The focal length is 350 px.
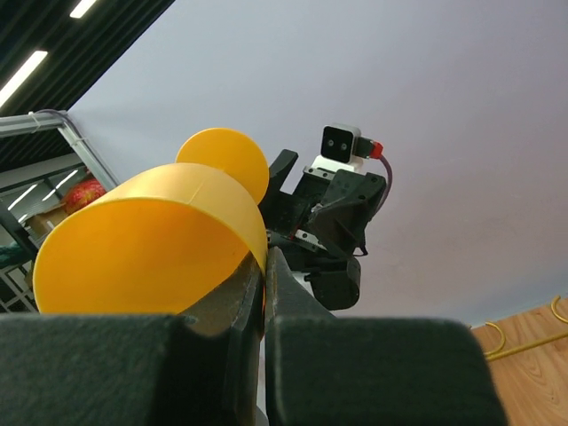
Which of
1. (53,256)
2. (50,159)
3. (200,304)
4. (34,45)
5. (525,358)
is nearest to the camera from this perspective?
(200,304)

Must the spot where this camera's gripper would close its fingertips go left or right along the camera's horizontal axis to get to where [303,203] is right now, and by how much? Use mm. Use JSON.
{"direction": "right", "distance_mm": 32}

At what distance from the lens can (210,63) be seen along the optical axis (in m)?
0.74

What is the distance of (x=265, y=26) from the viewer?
2.250 feet

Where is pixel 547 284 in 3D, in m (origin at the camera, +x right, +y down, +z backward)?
(0.583, 0.162, -0.749)

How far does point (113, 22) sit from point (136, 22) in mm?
246

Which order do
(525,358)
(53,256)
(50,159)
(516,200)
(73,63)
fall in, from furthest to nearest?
1. (50,159)
2. (73,63)
3. (516,200)
4. (525,358)
5. (53,256)

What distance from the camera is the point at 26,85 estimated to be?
2739 millimetres

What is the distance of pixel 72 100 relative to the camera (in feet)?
11.05

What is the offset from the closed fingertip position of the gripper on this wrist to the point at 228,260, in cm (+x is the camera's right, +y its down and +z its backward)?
(-2.0, 0.6, -2.5)

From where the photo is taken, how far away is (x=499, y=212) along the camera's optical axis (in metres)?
0.72

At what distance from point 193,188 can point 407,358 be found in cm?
10.8

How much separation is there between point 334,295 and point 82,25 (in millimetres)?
2986

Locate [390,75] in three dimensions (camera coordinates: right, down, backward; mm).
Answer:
(214, -263, -670)

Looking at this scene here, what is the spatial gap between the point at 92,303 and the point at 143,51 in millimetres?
768

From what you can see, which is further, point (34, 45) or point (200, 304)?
point (34, 45)

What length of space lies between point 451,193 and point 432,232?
0.317 ft

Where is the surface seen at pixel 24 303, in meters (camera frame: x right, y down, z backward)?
(-2.953, 1.062, -3.922)

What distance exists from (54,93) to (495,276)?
365.2 cm

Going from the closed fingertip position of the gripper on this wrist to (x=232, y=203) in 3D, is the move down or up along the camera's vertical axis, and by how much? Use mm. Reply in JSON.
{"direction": "up", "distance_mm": 22}

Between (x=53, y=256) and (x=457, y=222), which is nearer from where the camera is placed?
(x=53, y=256)

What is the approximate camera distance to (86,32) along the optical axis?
264.2 cm

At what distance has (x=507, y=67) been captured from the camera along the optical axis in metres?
0.62

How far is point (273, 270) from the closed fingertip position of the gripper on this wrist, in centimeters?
3.7

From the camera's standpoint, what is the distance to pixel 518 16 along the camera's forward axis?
1.946ft

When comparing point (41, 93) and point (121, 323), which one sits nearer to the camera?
point (121, 323)

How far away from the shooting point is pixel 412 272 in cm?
81.1
